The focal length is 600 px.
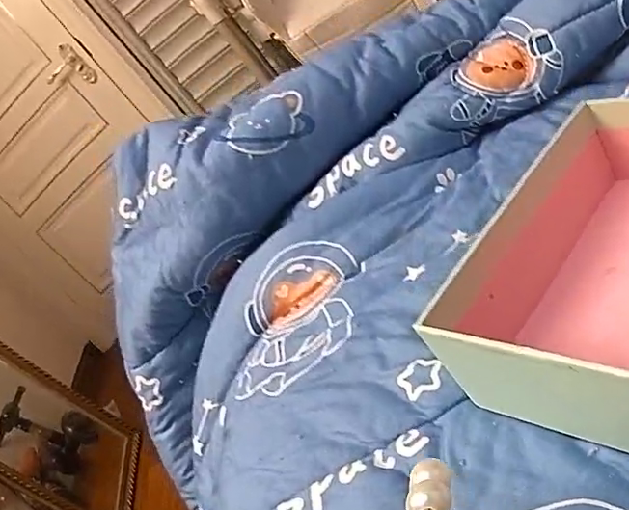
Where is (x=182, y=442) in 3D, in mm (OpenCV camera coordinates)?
(-104, 138, 429)

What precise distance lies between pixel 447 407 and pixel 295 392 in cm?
8.5

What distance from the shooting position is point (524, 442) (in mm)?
193

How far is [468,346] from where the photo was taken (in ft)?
0.607

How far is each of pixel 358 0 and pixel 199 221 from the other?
0.918 meters

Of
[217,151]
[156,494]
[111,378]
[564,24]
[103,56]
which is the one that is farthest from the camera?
[111,378]

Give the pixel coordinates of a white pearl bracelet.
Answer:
(429,499)

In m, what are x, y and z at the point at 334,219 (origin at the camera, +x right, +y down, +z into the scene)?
(0.012, -0.022, 0.363)

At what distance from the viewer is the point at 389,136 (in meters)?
0.373

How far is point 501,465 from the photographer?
0.191 m

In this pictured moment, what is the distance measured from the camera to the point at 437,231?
1.039ft

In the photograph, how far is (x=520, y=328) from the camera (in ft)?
0.774

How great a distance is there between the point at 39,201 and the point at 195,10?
4.059ft

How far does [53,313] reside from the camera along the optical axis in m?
2.401

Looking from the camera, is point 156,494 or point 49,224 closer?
point 156,494

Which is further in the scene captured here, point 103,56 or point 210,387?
point 103,56

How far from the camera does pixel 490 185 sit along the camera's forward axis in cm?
32.6

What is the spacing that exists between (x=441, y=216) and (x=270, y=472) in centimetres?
16.5
